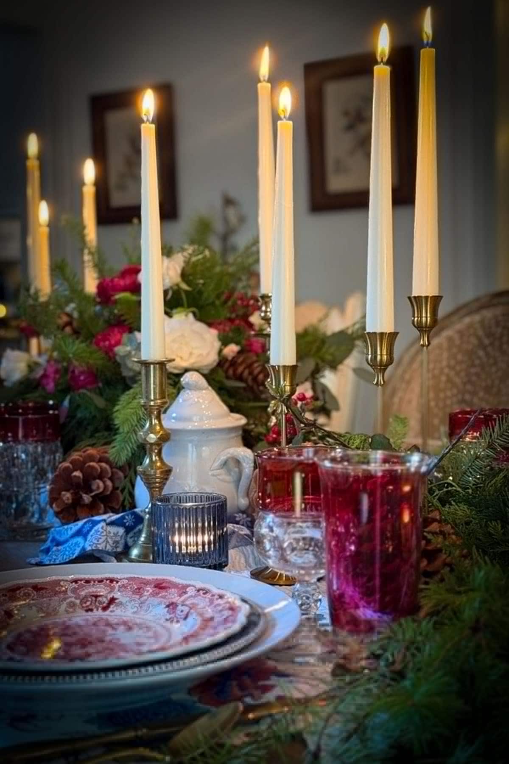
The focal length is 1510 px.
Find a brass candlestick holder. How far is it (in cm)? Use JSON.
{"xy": [282, 394], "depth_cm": 134.1}
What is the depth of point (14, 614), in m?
1.135
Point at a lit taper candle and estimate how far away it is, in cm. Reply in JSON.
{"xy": [379, 202], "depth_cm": 132.2}
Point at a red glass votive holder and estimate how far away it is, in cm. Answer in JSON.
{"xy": [372, 536], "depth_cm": 106.6}
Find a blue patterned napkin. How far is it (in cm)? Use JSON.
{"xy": [113, 537], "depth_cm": 138.8}
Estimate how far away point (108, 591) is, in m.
1.178
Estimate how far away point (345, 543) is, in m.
1.074
